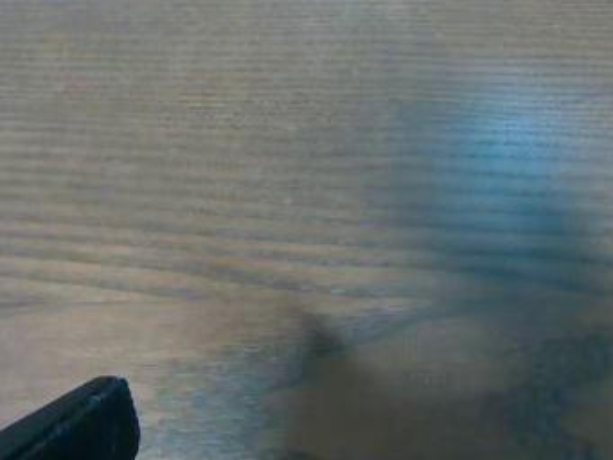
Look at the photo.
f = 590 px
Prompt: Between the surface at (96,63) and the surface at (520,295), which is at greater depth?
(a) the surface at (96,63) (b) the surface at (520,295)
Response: a

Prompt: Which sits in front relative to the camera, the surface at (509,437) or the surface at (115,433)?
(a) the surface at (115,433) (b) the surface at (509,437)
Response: a

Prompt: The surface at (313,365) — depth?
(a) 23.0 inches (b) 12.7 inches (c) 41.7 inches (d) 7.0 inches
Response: d

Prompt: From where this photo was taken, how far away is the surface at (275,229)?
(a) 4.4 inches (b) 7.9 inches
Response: b

